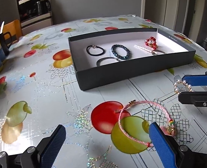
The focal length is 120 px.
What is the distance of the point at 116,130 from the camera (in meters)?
0.14

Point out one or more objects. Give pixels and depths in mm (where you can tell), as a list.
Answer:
- fruit-patterned tablecloth (51, 101): 176 mm
- coffee machine (36, 7): 918 mm
- dark blue beaded bracelet (120, 53)
- black box (126, 75): 199 mm
- wooden chair (13, 28)
- pink cord bracelet (126, 118)

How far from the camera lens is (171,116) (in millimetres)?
142

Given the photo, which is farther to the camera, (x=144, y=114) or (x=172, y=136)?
(x=144, y=114)

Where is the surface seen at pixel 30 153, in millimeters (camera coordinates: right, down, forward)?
(-52, 47, 58)

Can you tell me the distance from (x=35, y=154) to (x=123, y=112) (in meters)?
0.12

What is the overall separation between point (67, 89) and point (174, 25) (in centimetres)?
254.8

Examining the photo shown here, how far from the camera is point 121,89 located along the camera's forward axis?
0.616ft

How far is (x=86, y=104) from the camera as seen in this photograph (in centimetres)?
17.0

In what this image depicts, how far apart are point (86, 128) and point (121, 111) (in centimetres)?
5.3

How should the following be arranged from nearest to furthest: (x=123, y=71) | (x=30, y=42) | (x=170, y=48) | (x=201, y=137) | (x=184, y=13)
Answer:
(x=201, y=137), (x=123, y=71), (x=170, y=48), (x=30, y=42), (x=184, y=13)

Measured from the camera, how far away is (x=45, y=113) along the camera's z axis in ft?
0.52

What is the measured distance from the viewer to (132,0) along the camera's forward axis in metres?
1.33

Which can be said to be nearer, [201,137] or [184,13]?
[201,137]

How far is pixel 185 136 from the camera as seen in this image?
0.382 feet

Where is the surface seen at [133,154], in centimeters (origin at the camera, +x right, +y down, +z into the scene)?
(3.3, 7.9, 11.0)

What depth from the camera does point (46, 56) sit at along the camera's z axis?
299mm

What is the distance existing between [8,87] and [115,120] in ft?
0.84
